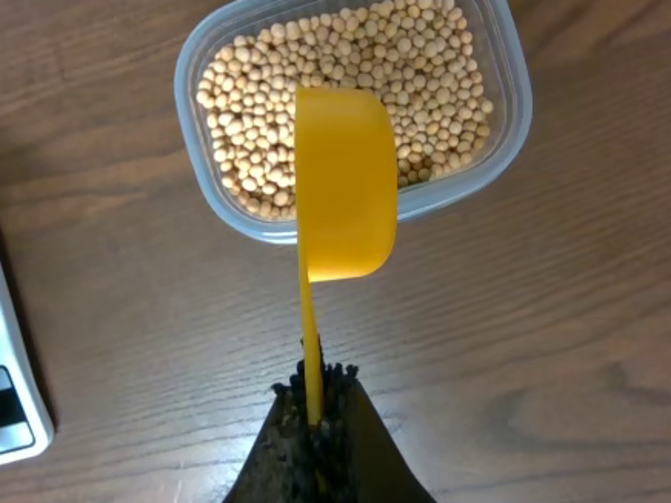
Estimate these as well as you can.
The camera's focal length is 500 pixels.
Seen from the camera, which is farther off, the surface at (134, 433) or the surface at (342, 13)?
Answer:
the surface at (134, 433)
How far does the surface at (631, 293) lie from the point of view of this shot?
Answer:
30.7 centimeters
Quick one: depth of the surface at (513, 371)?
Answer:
31.0 centimeters
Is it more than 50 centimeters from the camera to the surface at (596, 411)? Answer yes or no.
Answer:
no
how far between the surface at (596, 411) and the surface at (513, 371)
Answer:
5.5 centimeters
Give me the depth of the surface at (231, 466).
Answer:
31.4 centimeters
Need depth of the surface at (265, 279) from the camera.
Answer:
30.8 centimeters
